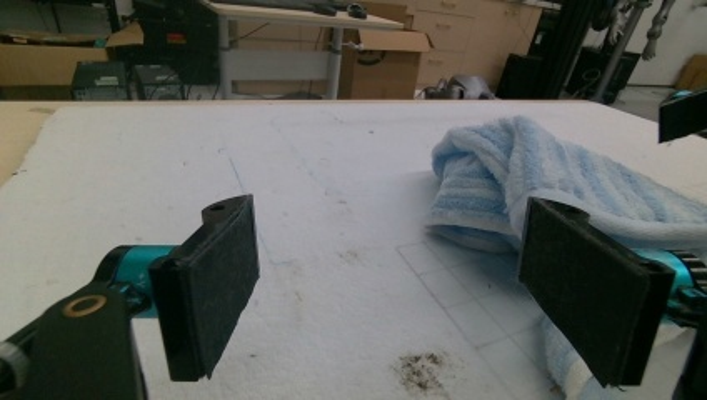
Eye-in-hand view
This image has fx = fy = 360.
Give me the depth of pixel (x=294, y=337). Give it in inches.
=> 6.0 in
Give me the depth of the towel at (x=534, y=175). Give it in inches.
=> 7.3 in
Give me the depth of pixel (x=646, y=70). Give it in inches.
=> 159.1 in
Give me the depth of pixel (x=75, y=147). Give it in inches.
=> 10.5 in
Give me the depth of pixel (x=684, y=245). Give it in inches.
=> 5.6 in
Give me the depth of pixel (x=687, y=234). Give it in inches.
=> 5.5 in
